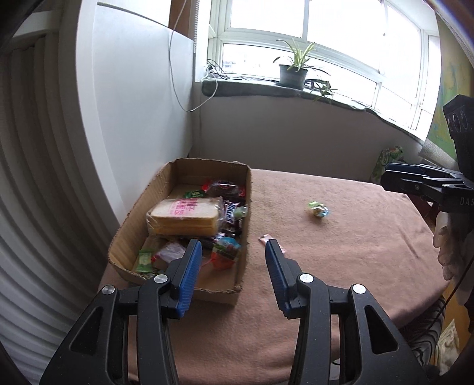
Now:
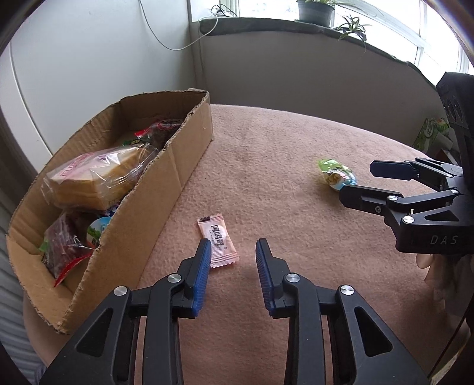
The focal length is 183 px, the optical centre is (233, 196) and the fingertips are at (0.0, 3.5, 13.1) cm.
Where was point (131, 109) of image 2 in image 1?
[184, 168]
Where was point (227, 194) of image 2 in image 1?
[268, 224]
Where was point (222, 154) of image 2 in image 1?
[256, 203]
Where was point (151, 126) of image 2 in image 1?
[213, 184]
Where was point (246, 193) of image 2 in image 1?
[277, 223]
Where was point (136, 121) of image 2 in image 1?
[187, 177]
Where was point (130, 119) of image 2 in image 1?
[179, 175]
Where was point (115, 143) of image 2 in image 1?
[172, 192]
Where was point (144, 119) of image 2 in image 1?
[194, 176]
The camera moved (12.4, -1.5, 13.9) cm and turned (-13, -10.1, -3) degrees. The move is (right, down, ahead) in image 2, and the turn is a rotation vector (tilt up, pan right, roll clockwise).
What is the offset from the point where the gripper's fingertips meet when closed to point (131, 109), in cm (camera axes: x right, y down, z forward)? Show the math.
Match in image 1: (184, 168)
Lens distortion: too large to triangulate
Depth: about 22.4 cm
Right of the camera: about -15.7 cm
Down from the camera: about -13.4 cm
Offset = (right, down, depth) - fingertips = (-15.7, -13.4, 22.4) - (0.0, 3.5, 13.1) = (-15.7, -16.9, 9.3) cm
Between the fingers? no
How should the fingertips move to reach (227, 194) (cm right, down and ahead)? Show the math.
Match in image 1: (268, 224)
Lens distortion: small
With the camera's turn undone = (268, 224) rotated by (13, 10.1, 3) degrees = (302, 185)
Disparity in x = 302 - 227 = 75 px
Pixels from centre = 302 - 233 = 69 px
Depth = (focal length * move right - pixels from centre * move ahead) / disparity = (183 * 12.4 - 69 * 13.9) / 75 = (2269.2 - 959.1) / 75 = 1310.1 / 75 = 17.5 cm
Right of the camera = (x - centre x) * depth / focal length = (227 - 233) * 17.5 / 183 = -0.6 cm
Down from the camera = (y - centre y) * depth / focal length = (194 - 196) * 17.5 / 183 = -0.2 cm
Offset = (right, down, depth) - fingertips = (-0.6, -0.2, 17.5) - (0.0, 3.5, 13.1) = (-0.6, -3.7, 4.4) cm
Between the fingers? no
